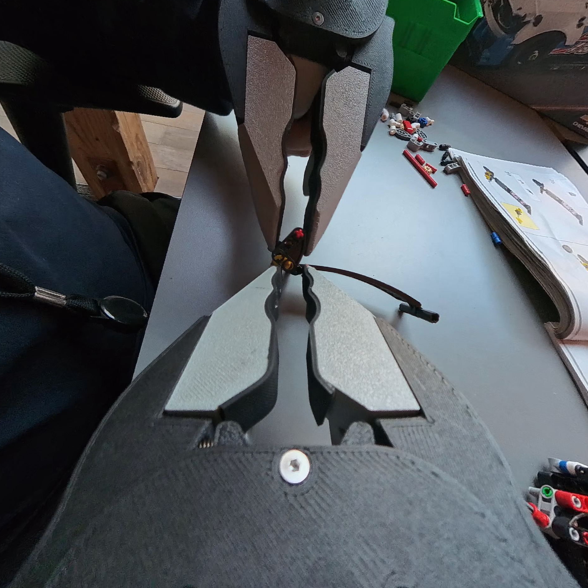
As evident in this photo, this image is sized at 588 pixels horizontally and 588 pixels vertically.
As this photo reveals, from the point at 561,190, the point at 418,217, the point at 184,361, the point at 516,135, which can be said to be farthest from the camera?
the point at 516,135

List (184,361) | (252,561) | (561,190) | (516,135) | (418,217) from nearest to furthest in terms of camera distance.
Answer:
(252,561) → (184,361) → (418,217) → (561,190) → (516,135)

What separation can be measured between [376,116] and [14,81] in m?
0.35

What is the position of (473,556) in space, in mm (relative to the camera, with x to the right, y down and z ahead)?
(28, 41, 40)

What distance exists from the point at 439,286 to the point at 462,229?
93 millimetres

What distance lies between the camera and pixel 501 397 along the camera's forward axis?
19.0 centimetres

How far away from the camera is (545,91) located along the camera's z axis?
0.47 metres

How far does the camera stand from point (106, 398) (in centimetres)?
18.8

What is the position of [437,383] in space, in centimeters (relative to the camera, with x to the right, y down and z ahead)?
(4.0, 2.5, 7.2)

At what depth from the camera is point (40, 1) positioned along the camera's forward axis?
0.19 meters

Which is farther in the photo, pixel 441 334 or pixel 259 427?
pixel 441 334

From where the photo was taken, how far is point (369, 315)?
0.10 metres

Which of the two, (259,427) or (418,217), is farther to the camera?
(418,217)

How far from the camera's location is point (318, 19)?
12.4 centimetres

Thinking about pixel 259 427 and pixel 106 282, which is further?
pixel 106 282

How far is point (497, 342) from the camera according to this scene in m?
0.21

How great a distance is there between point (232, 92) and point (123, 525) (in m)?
0.16

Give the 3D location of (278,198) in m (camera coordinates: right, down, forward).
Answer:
(-0.008, -0.050, 0.132)

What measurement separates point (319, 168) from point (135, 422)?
0.13 meters

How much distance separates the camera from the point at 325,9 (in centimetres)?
12.4

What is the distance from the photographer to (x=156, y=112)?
0.29 meters

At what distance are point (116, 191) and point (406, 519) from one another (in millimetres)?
449

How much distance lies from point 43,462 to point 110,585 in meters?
0.19
